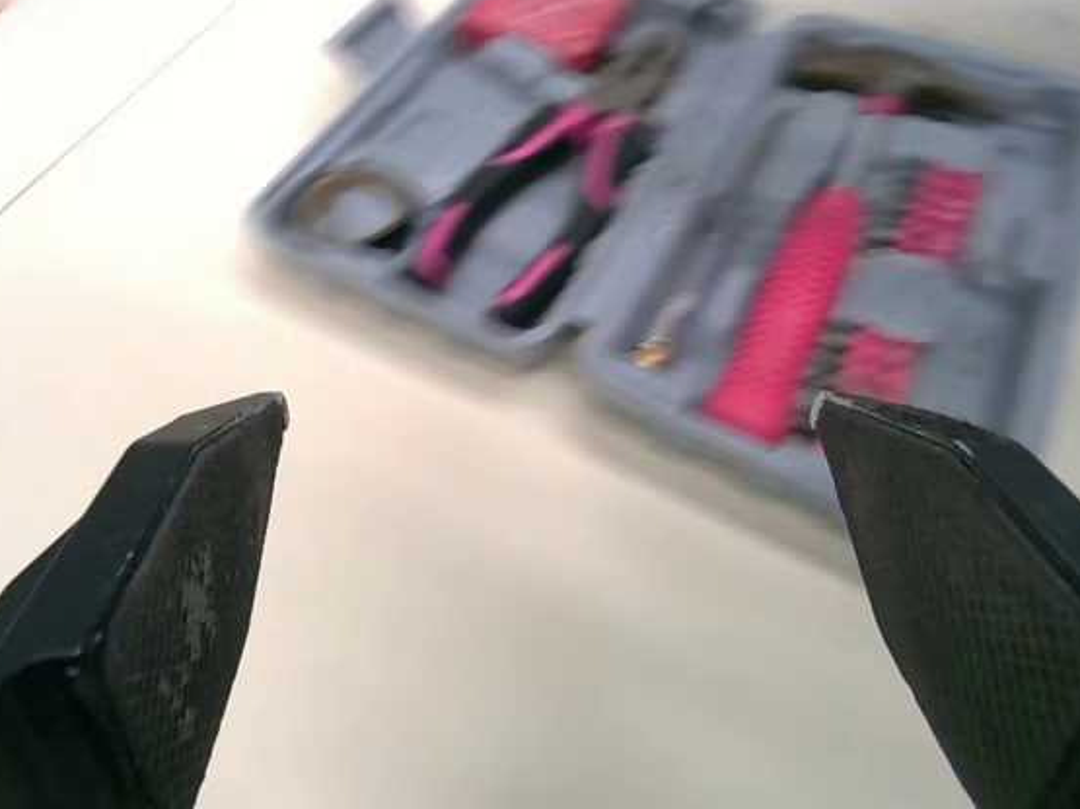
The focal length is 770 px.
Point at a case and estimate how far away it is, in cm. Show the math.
Position in the image: (680, 226)
Edges: (309, 141), (1066, 330)
Apparent span = √((1066 − 309)² + (330 − 141)²) = 780 px
Real span ≈ 24.5 cm
Depth = focal length × real span ÷ apparent span = 770 × 24.5 ÷ 780 = 24.2 cm
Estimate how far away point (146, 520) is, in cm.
6.4
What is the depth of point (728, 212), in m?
0.255
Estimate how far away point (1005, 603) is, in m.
0.066
